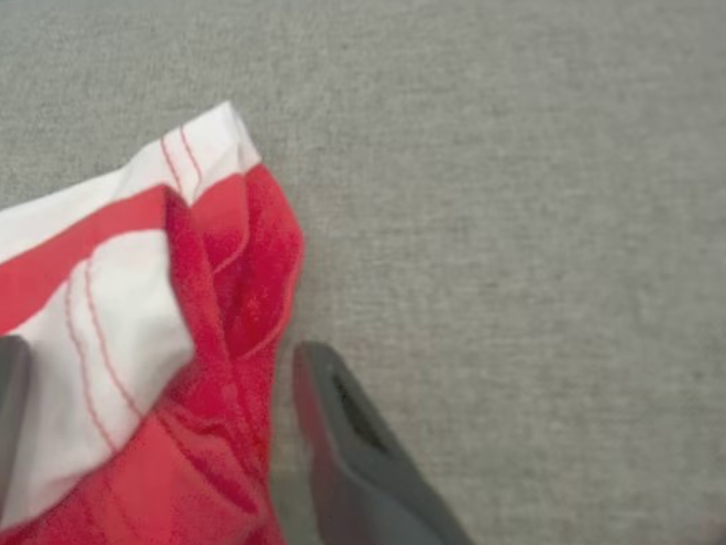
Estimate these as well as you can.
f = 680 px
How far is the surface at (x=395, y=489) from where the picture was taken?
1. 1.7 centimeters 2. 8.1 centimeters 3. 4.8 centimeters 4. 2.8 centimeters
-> 2
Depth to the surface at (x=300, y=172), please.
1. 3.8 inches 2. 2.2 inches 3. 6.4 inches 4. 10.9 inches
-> 3
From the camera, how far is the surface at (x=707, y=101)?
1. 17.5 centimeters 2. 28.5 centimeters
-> 1
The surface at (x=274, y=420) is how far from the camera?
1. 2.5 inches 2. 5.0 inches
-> 2
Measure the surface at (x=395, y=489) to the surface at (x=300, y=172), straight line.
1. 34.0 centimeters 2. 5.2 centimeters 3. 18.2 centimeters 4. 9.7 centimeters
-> 4
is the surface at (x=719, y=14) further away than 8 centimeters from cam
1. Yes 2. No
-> 1
